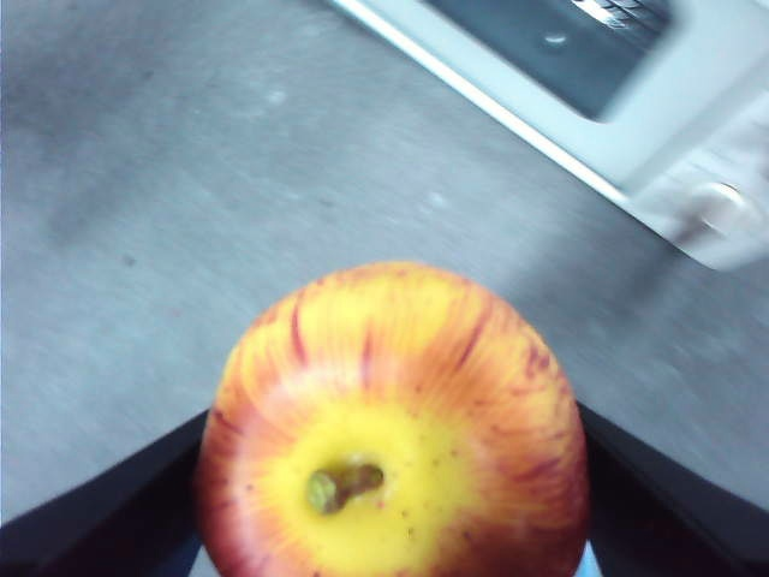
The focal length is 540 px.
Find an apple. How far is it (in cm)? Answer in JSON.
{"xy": [391, 427], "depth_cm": 7.7}
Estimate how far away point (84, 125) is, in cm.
34.1
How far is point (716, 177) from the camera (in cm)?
23.5
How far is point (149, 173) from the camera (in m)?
0.34
